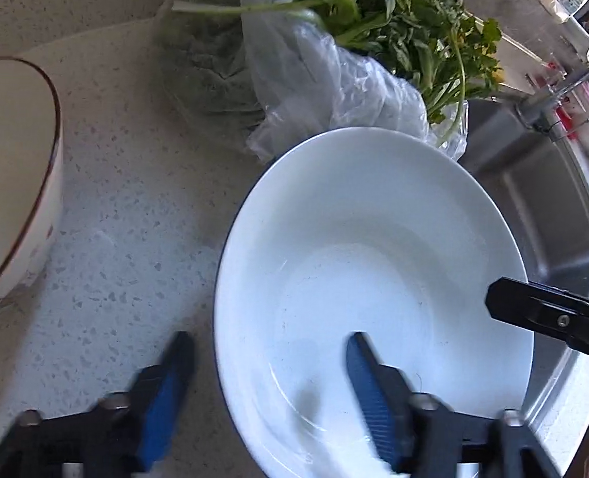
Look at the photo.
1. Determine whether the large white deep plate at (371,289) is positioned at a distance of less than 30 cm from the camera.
Yes
